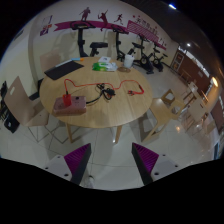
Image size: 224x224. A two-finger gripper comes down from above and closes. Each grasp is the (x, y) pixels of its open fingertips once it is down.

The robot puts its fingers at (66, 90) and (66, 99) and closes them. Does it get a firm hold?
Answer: Yes

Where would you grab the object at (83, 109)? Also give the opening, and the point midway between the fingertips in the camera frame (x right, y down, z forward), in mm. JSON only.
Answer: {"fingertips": [[62, 93], [73, 95]], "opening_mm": 53, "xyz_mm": [-186, -72, 328]}

